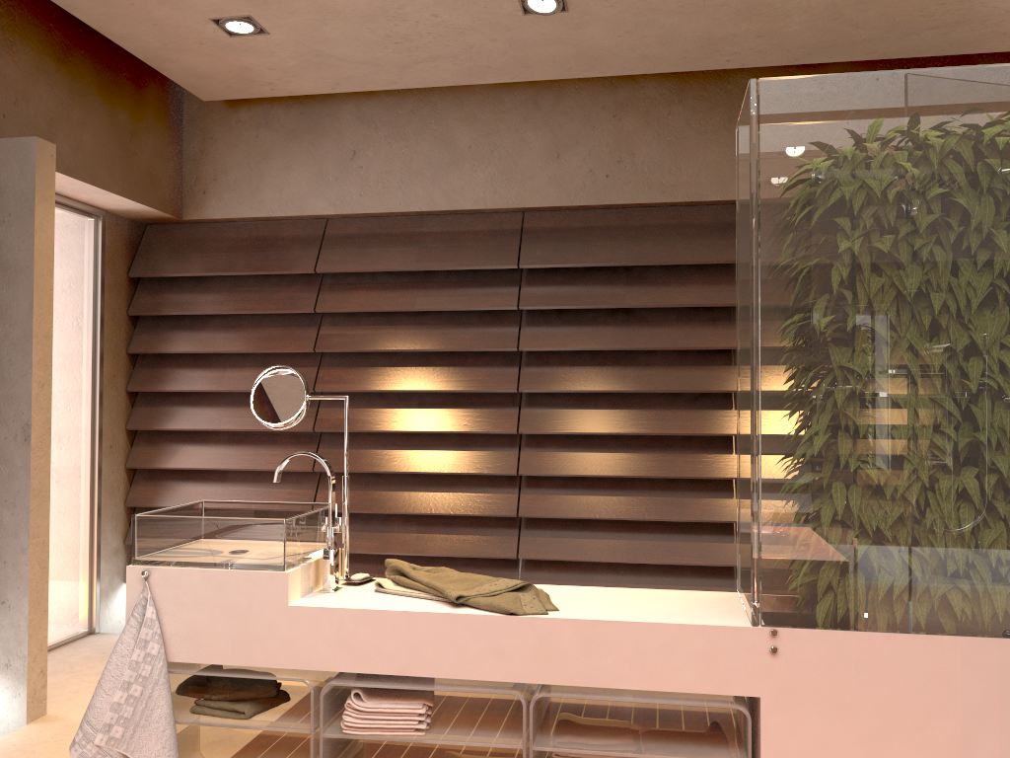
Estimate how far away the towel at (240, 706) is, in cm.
224.5
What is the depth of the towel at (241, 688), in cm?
229.4
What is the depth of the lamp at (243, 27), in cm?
328.6
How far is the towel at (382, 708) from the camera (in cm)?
214.6
